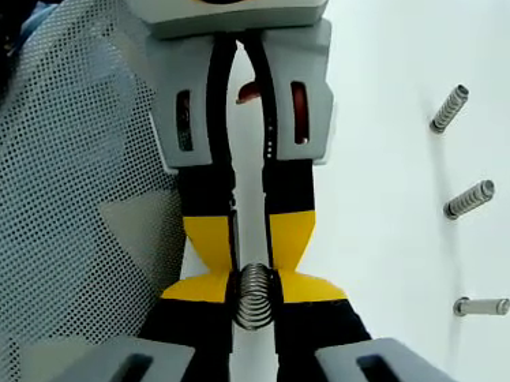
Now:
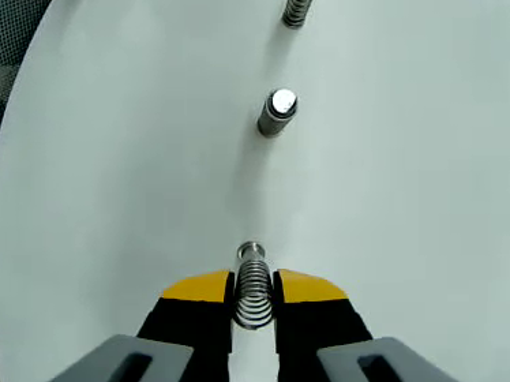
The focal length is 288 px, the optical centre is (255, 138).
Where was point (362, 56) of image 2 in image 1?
[482, 139]
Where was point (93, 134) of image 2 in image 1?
[316, 257]
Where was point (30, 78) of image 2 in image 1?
hidden
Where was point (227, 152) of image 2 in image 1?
[430, 238]
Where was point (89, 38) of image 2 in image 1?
hidden
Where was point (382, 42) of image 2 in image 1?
[488, 124]
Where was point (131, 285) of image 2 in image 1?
hidden
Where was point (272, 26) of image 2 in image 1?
[424, 134]
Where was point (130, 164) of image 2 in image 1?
[360, 273]
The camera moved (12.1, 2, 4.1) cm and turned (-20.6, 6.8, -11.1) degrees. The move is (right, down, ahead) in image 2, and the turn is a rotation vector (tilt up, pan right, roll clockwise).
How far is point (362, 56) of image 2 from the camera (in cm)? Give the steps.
Same point in image 1: (482, 139)
Lens distortion: too large to triangulate
Estimated depth ≈ 19.9 cm
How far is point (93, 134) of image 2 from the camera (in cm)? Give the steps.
Same point in image 1: (316, 257)
Lens distortion: too large to triangulate
Estimated depth ≈ 17.7 cm
